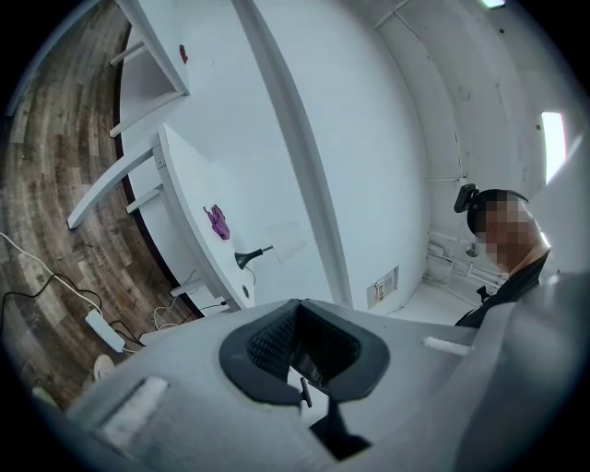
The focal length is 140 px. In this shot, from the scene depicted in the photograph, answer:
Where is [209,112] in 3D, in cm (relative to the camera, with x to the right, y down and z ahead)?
(-60.9, -83.2, 70.1)

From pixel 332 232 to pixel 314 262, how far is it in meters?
0.30

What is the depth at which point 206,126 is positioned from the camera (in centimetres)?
72.5

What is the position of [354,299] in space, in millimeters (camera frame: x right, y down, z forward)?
(604, 709, 1328)

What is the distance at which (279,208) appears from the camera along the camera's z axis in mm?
1023

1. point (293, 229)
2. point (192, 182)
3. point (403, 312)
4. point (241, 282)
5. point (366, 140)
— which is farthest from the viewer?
point (403, 312)

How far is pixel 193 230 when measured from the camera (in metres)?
0.38

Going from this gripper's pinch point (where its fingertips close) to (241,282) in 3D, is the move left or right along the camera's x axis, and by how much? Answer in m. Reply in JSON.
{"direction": "left", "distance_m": 0.254}

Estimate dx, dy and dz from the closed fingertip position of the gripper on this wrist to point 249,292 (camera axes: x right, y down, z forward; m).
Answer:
(-0.235, 0.236, 0.505)

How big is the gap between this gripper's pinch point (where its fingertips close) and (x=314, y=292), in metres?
1.32

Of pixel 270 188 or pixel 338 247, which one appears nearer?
pixel 270 188

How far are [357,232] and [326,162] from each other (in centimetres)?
62.0

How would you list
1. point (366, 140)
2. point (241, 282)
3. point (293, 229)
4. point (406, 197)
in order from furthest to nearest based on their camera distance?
point (406, 197)
point (366, 140)
point (293, 229)
point (241, 282)

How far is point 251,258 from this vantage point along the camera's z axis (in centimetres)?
68.9

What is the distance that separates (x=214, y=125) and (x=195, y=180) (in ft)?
2.01

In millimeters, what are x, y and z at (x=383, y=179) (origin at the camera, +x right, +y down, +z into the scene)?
(799, -485, 1122)

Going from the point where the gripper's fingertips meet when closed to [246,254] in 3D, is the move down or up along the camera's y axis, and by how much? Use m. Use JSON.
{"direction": "down", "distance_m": 0.063}

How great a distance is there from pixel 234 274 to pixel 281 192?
0.67 m

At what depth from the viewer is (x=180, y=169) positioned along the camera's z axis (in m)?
0.35

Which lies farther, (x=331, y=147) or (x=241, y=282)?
(x=331, y=147)

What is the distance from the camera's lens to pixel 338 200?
39.68 inches

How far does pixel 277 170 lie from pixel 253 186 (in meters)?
0.21

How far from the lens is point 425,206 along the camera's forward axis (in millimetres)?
1461

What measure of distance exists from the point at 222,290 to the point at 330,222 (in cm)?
90.7

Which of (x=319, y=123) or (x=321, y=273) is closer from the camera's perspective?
(x=319, y=123)

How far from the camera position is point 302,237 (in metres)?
0.71

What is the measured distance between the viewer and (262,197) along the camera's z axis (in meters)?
0.97
